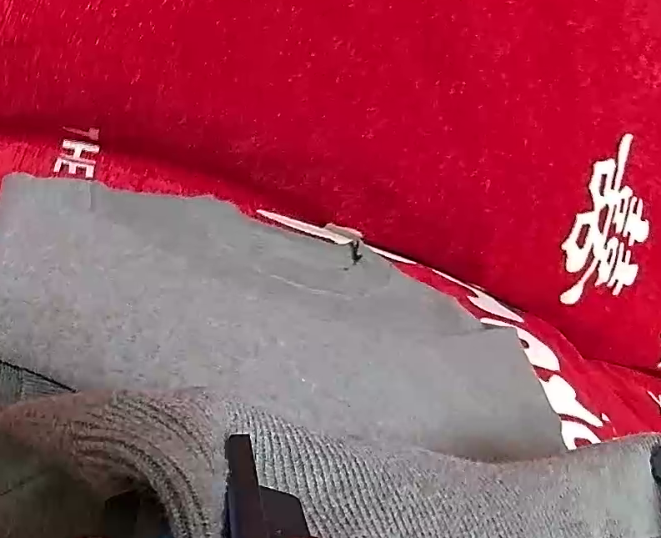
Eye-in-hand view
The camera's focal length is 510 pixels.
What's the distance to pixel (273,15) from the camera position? 13.9 inches
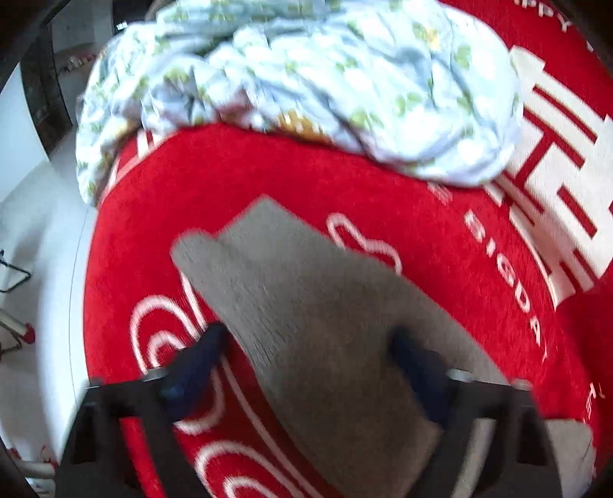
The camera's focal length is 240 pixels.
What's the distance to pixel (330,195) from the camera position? 5.8 inches
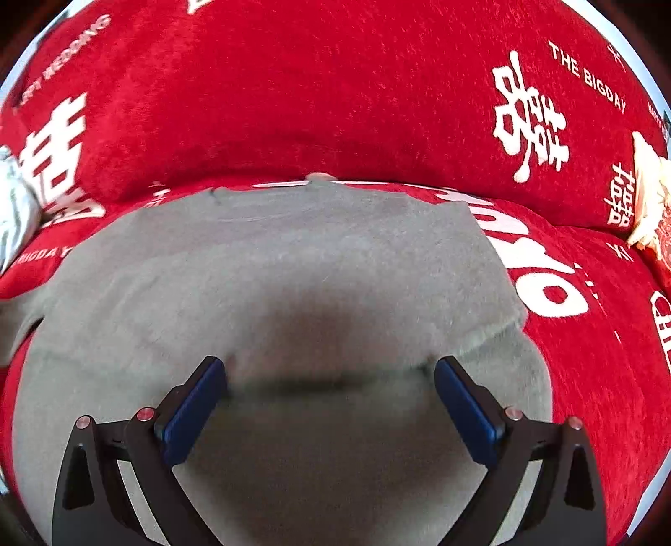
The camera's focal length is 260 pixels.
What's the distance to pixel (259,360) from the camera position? 5.1 inches
